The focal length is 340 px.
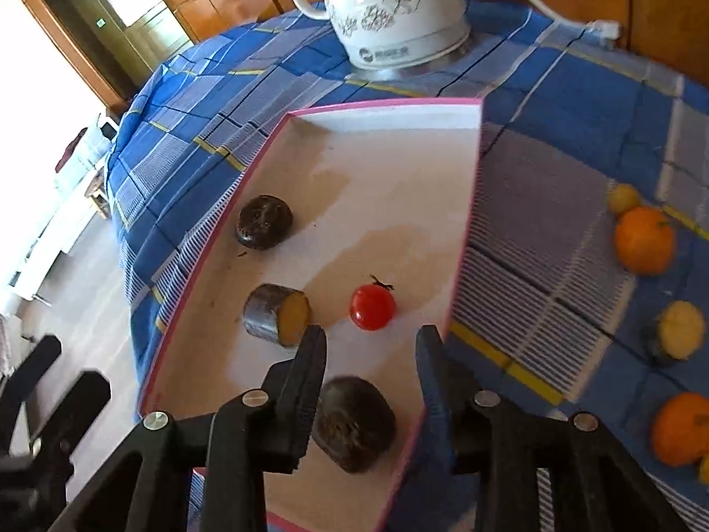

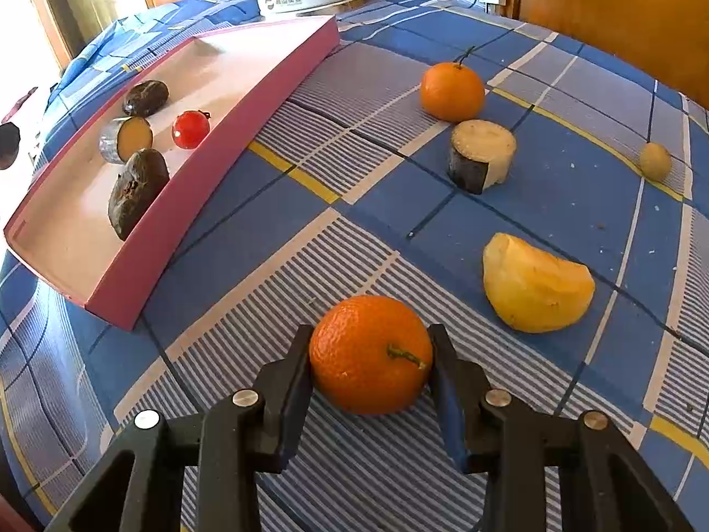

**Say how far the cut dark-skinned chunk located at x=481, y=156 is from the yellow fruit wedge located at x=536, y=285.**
7.1 centimetres or so.

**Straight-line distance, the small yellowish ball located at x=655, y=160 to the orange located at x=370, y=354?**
About 21.7 centimetres, straight-line.

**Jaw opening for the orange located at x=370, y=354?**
Roughly 3.7 centimetres.

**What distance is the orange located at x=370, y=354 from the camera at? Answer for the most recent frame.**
Somewhere near 9.0 centimetres.

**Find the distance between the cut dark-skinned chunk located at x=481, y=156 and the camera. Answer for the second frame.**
15.2 centimetres, roughly.

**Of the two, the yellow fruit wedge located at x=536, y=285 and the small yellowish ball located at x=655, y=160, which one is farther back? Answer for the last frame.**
the small yellowish ball

